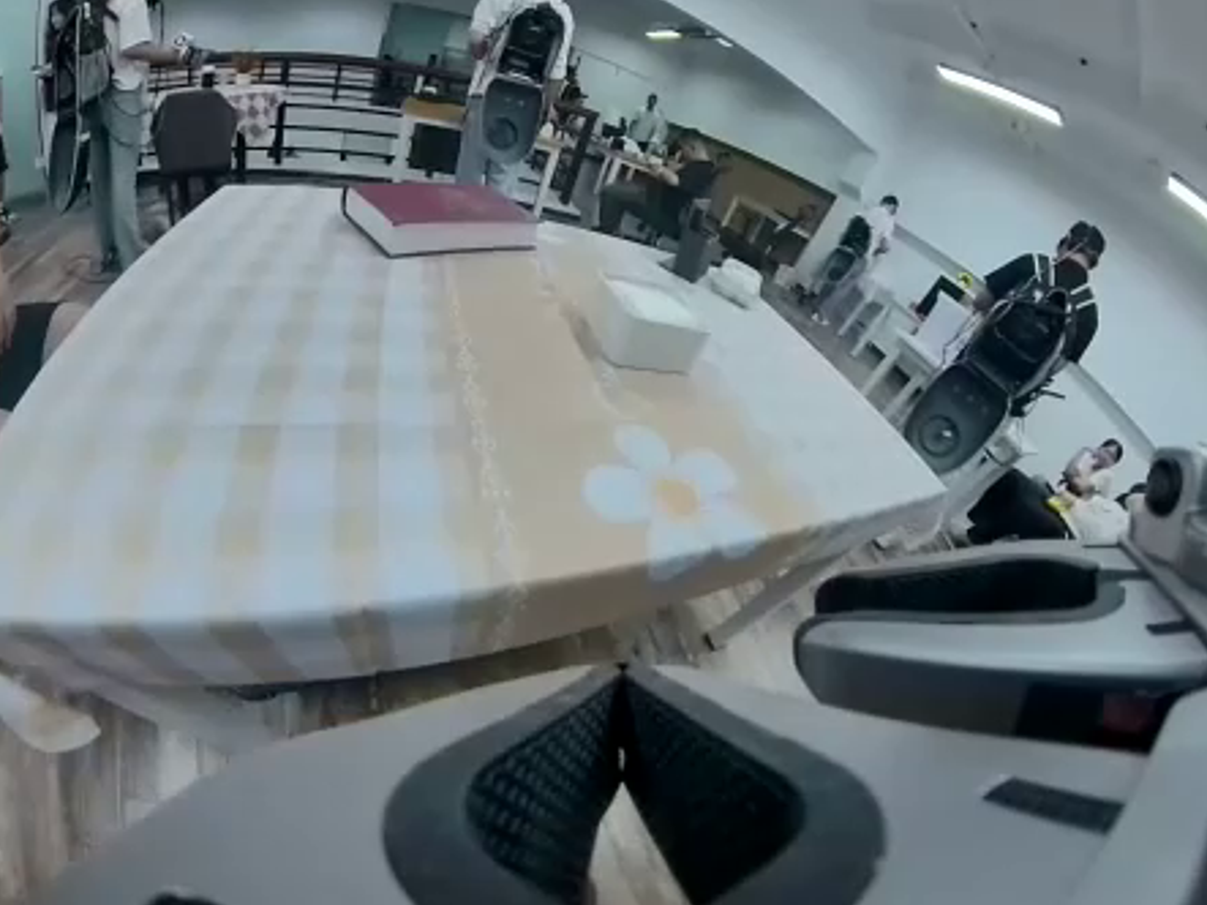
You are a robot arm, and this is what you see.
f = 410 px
> Would you mind estimating how wide the small white box at (644,331) is? (Unit: cm) No need to be exact.
14 centimeters
> The small white box at (644,331) is how far from the camera? (Unit: cm) No need to be exact.
44 centimeters
